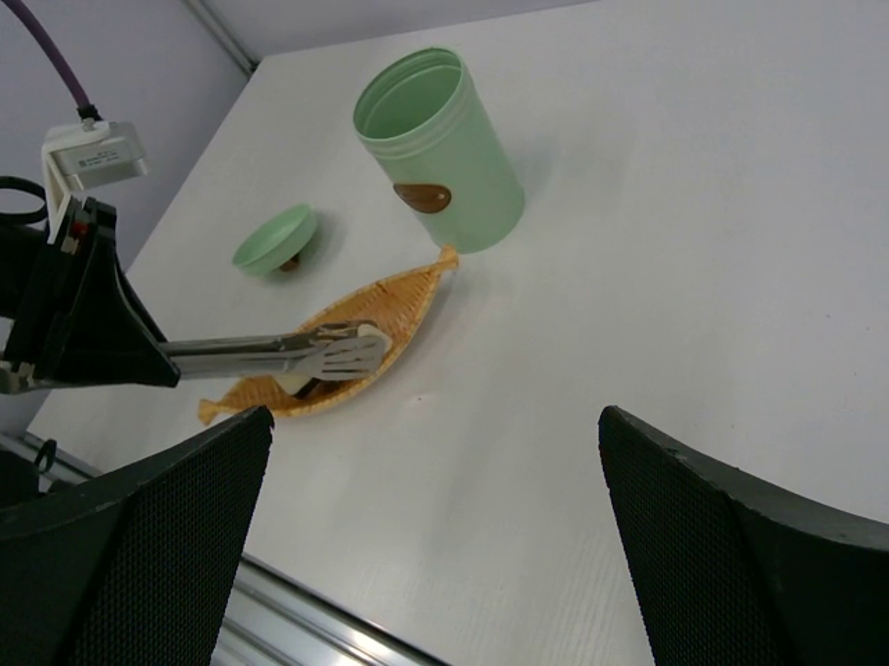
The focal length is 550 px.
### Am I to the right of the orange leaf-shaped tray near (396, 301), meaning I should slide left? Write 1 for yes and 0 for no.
1

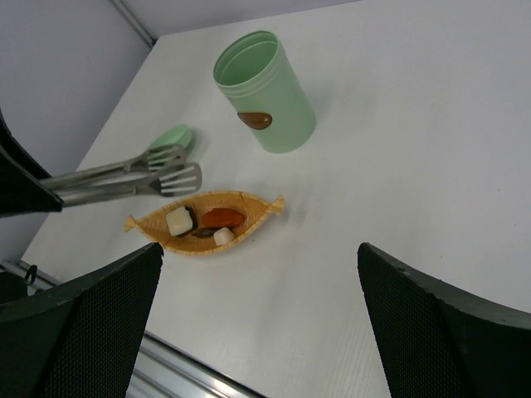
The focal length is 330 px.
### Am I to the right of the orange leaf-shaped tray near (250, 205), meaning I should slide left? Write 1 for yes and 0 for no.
1

